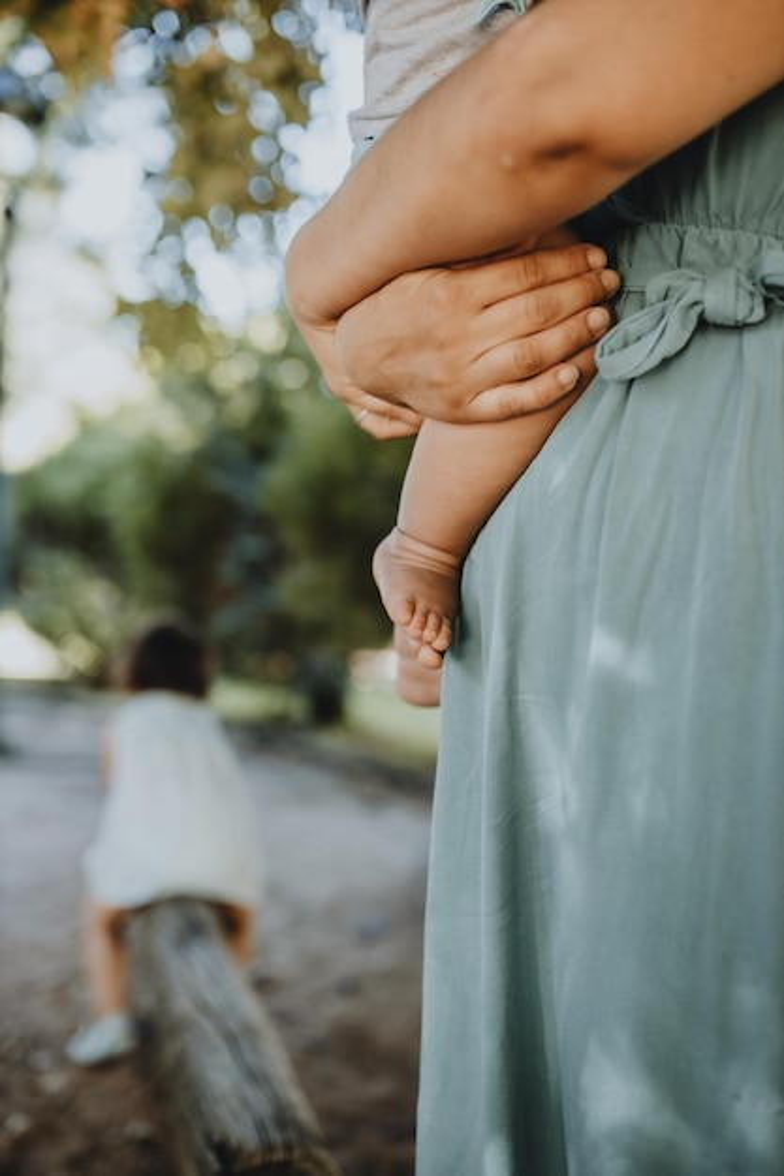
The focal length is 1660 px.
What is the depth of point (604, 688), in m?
1.454
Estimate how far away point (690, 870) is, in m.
1.422
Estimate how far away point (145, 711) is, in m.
3.255
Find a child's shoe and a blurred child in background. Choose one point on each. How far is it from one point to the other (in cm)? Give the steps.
Child's shoe: at (102, 1039), depth ≈ 303.7 cm
Blurred child in background: at (164, 823), depth ≈ 307.2 cm
Difference across the image ≈ 40.5 cm
Depth difference = 307.2 - 303.7 = 3.5 cm
Straight-line distance = sqrt(difference across the image^2 + depth difference^2) = sqrt(40.5^2 + 3.5^2) = 40.7 cm
